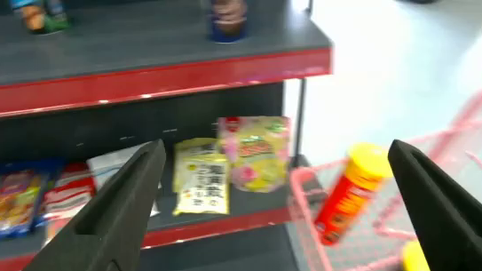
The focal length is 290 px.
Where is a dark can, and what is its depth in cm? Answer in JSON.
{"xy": [227, 20], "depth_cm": 40.0}
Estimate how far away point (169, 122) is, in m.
0.834
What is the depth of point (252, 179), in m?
0.715
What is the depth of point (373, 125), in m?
1.649
